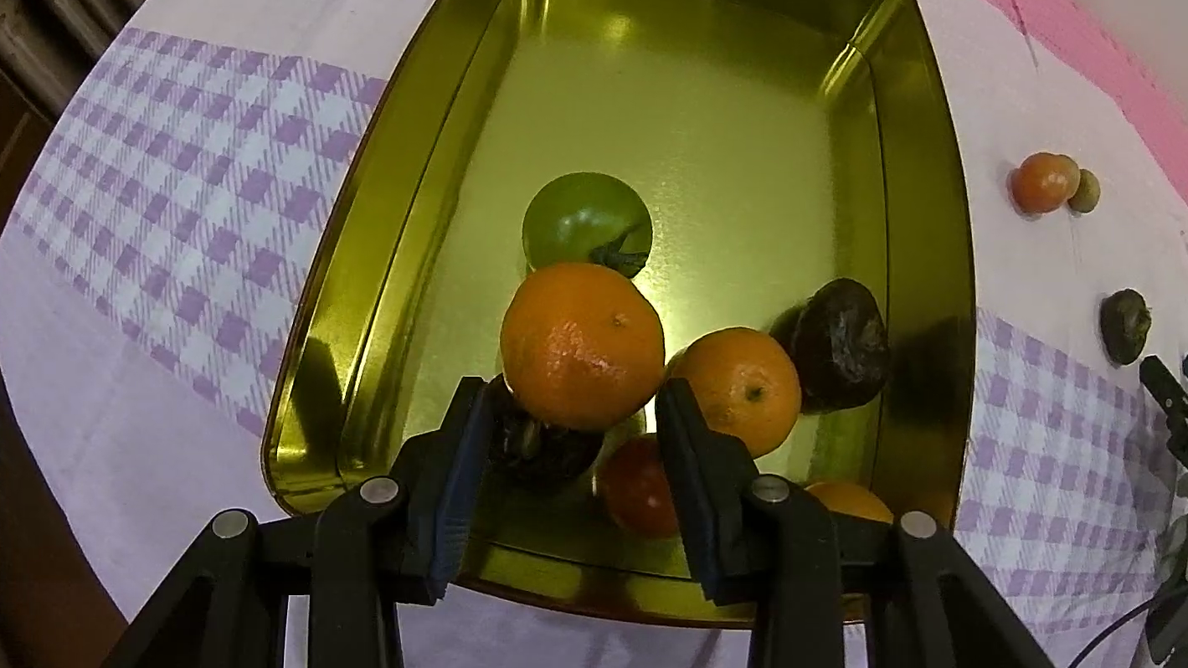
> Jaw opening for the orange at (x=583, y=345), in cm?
about 3.8 centimetres
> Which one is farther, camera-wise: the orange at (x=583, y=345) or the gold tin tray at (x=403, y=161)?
the gold tin tray
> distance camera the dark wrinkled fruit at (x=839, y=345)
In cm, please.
about 13.3 centimetres
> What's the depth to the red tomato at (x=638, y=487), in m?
about 0.121 metres
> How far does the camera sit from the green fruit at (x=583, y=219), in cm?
about 13.8 centimetres
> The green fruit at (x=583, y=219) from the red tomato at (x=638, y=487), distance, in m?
about 0.071 metres
